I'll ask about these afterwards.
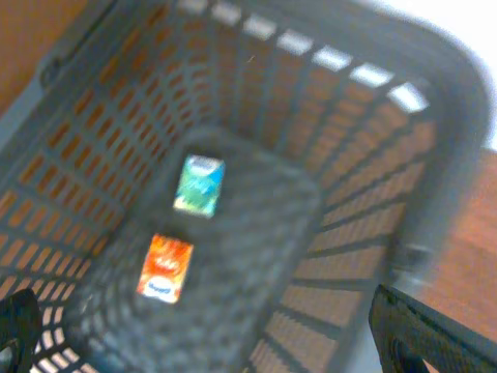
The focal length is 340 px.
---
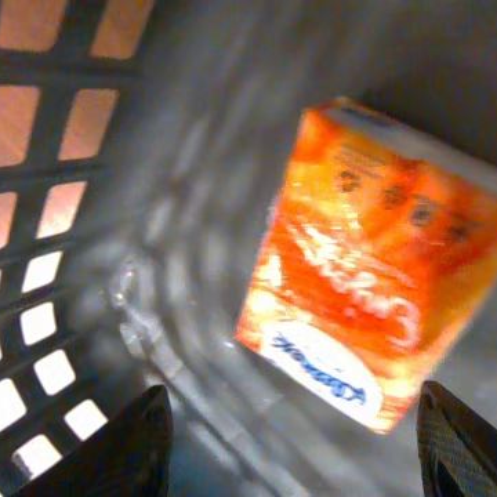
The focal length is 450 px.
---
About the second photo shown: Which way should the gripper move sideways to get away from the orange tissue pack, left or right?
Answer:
left
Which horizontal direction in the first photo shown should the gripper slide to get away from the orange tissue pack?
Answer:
right
